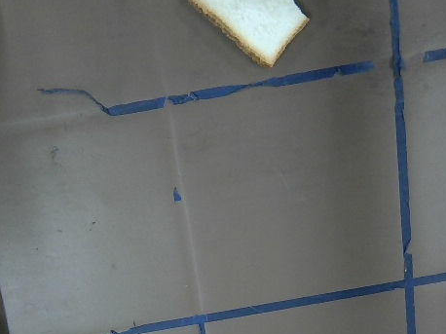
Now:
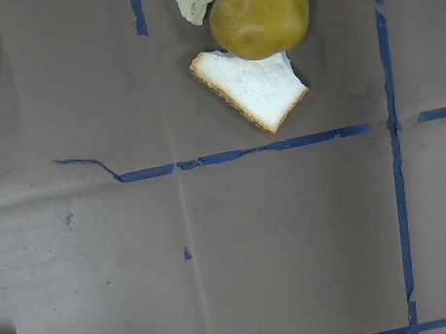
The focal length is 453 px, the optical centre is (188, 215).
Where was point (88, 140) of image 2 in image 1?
[75, 69]
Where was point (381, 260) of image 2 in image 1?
[378, 209]
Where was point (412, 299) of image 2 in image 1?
[408, 252]
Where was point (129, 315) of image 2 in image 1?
[114, 258]
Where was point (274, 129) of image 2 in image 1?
[271, 63]
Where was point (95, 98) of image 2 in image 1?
[84, 23]
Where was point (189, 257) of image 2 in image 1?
[178, 199]
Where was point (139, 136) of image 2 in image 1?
[130, 66]
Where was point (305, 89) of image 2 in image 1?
[305, 19]
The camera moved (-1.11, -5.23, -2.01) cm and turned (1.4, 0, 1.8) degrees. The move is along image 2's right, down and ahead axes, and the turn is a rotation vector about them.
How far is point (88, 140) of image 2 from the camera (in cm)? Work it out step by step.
In image 1: (75, 69)
Lens distortion: small
Corrected for the turn = (75, 69) rotated by (-1.4, 0, -1.8) degrees = (72, 85)
Parallax in y = 85 − 140 = -55 px
Pixels from centre = 85 − 215 = -130 px
Depth = (focal length × move down − pixels from centre × move ahead) / parallax = (453 × (-5.23) − (-130) × (-2.01)) / (-55) = (-2369.19 − 261.3) / (-55) = -2630.49 / (-55) = 47.8 cm
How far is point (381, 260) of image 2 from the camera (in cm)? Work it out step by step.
In image 1: (378, 209)
Lens distortion: small
Corrected for the turn = (378, 209) rotated by (-1.4, 0, -1.8) degrees = (378, 214)
Parallax in y = 214 − 260 = -46 px
Pixels from centre = 214 − 215 = -1 px
Depth = (focal length × move down − pixels from centre × move ahead) / parallax = (453 × (-5.23) − (-1) × (-2.01)) / (-46) = (-2369.19 − 2.01) / (-46) = -2371.2 / (-46) = 51.5 cm
